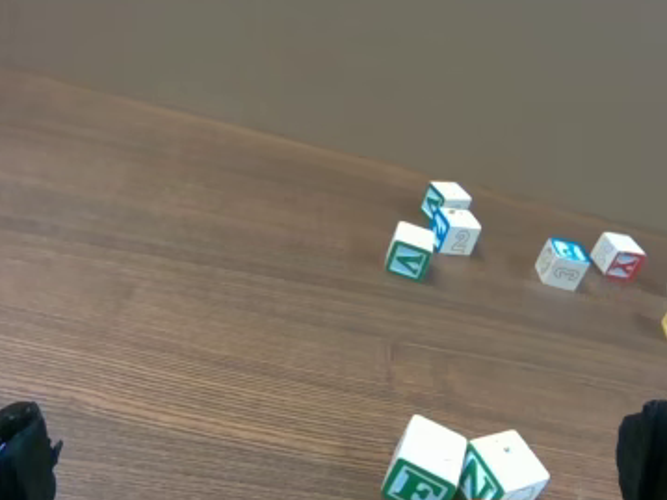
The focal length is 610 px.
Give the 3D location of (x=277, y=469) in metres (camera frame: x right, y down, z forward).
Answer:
(-0.026, 0.103, 0.289)

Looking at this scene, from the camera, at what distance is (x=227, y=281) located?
39.3 cm

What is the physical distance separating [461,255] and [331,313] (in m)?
0.154

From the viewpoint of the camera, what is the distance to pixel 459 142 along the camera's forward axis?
60.5cm

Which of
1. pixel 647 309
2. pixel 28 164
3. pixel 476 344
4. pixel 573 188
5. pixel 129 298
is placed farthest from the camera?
pixel 573 188

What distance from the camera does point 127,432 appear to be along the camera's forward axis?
0.285m

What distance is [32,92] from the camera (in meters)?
0.543

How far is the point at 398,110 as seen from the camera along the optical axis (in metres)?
0.588

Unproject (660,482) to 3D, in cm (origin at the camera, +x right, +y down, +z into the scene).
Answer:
(4.9, 3.4, 9.0)

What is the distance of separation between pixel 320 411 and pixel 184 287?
11.9cm

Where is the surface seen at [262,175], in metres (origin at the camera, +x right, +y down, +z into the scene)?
(-0.061, -0.065, 0.524)

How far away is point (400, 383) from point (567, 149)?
1.205ft

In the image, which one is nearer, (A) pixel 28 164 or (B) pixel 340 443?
(B) pixel 340 443

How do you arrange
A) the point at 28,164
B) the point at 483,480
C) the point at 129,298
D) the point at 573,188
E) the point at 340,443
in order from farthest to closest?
the point at 573,188 > the point at 28,164 > the point at 129,298 > the point at 340,443 > the point at 483,480

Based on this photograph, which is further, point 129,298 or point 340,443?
point 129,298

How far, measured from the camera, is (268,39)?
55.4 centimetres

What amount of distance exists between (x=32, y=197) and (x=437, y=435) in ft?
1.010

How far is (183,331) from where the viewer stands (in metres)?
0.347

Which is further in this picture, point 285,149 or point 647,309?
point 285,149

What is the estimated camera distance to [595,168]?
0.618 m

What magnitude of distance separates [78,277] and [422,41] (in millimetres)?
368

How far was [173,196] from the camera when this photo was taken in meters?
0.461

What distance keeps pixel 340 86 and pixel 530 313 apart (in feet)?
0.908
